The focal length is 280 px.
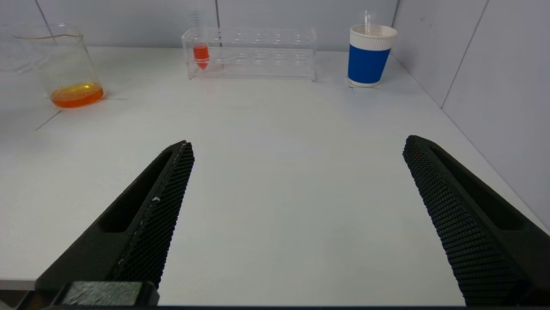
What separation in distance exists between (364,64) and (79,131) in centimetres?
44.2

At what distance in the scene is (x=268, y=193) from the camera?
11.46 inches

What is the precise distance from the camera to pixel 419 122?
1.338 ft

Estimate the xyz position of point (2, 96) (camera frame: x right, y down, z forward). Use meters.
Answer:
(-0.449, -0.102, 0.454)

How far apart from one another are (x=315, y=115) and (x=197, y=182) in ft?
0.671

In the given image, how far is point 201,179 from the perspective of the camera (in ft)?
1.005

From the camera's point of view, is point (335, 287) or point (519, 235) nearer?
point (519, 235)

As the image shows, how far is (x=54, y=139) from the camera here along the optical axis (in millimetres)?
362

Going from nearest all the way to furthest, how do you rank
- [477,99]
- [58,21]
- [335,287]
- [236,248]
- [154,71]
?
1. [335,287]
2. [236,248]
3. [477,99]
4. [154,71]
5. [58,21]

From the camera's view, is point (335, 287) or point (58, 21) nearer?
point (335, 287)

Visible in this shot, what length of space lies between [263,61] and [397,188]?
365mm

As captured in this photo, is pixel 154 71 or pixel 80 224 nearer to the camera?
pixel 80 224

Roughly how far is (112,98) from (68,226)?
0.266 meters

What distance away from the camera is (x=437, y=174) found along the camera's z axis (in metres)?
0.098

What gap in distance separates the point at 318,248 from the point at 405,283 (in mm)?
72

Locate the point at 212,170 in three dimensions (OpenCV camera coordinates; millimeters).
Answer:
(-74, 13, 319)

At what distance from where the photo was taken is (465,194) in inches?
3.43

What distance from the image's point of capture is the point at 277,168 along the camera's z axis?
1.062 feet

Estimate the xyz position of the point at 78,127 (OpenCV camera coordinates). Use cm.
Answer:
(-27.5, -4.4, 38.5)

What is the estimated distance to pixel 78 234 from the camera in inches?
9.79

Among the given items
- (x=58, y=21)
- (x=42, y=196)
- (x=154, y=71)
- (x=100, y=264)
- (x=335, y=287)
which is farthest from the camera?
(x=58, y=21)

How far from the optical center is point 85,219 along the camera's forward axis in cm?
26.2

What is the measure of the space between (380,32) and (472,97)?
194 millimetres
